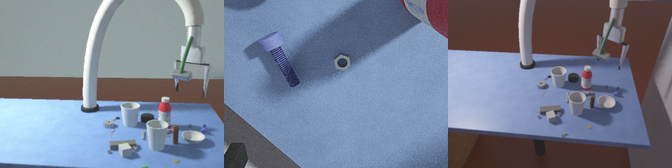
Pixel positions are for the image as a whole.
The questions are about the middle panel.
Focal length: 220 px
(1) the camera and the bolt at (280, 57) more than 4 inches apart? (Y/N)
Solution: Y
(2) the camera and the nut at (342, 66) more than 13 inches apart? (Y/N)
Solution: N
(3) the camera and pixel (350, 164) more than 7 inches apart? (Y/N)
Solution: Y
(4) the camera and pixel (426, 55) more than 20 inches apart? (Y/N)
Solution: N
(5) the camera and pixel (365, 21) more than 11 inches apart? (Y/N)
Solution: N
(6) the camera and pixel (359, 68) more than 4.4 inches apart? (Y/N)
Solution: Y
